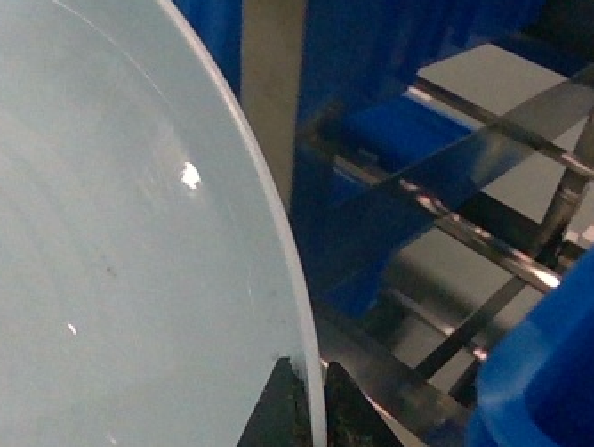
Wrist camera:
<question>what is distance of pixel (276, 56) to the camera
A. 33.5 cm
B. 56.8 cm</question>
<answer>A</answer>
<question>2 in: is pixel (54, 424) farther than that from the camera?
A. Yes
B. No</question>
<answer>A</answer>
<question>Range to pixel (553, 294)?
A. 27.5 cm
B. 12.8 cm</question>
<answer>A</answer>
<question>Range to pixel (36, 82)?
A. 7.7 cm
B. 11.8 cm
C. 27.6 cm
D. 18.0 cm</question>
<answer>B</answer>
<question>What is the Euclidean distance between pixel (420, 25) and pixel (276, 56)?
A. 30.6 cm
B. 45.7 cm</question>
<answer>B</answer>
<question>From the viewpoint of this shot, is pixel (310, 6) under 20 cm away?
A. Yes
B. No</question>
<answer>B</answer>
